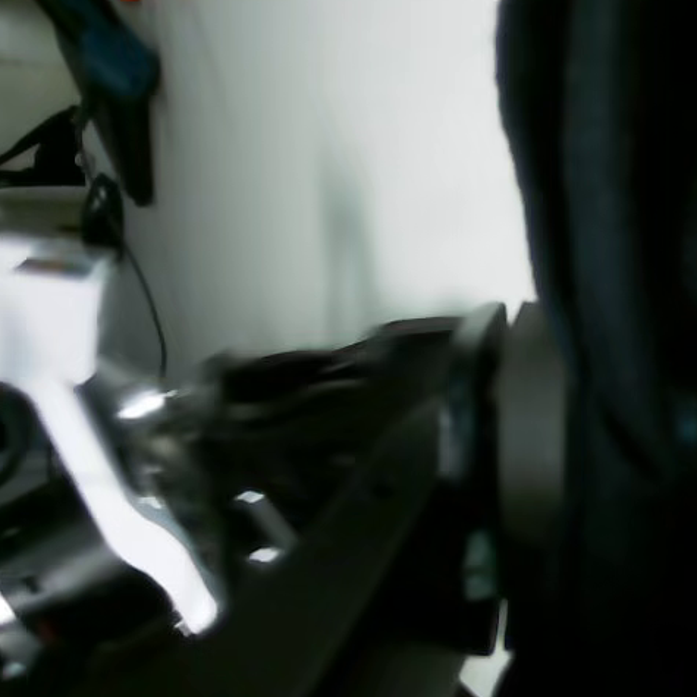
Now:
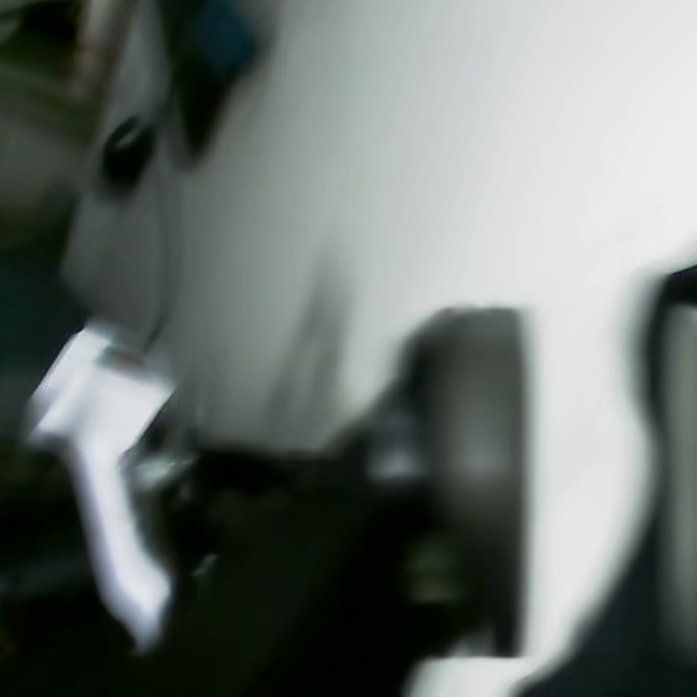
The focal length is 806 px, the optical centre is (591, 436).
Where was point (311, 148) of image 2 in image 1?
[221, 137]
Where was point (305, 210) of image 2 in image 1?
[232, 200]
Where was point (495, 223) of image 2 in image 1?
[363, 123]
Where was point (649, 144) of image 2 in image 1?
out of view
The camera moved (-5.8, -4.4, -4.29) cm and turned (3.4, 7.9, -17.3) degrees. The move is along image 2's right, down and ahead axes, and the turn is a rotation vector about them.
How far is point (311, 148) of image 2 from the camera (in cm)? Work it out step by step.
Same point in image 1: (221, 137)
Lens distortion: small
Corrected for the turn = (221, 137) rotated by (-3.4, -7.9, 17.3) degrees = (197, 55)
Disparity in x = 197 - 311 = -114 px
Pixels from centre = 197 - 591 = -394 px
Depth = (focal length * move right - pixels from centre * move ahead) / disparity = (806 * (-5.8) - (-394) * (-4.29)) / (-114) = (-4674.8 - 1690.26) / (-114) = -6365.06 / (-114) = 55.8 cm
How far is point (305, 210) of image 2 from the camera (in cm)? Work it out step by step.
Same point in image 1: (232, 200)
Lens distortion: small
Corrected for the turn = (232, 200) rotated by (-3.4, -7.9, 17.3) degrees = (186, 120)
Disparity in x = 186 - 305 = -119 px
Pixels from centre = 186 - 591 = -405 px
Depth = (focal length * move right - pixels from centre * move ahead) / disparity = (806 * (-5.8) - (-405) * (-4.29)) / (-119) = (-4674.8 - 1737.45) / (-119) = -6412.25 / (-119) = 53.9 cm
